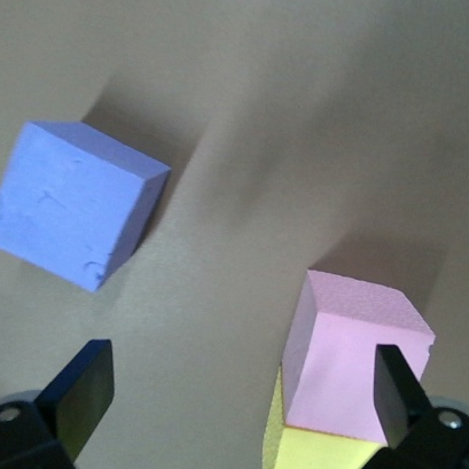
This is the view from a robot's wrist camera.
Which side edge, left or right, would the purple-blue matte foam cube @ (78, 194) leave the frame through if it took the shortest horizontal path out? left
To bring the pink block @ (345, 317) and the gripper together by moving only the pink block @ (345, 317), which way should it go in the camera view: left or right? left
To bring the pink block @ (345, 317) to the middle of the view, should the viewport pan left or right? right
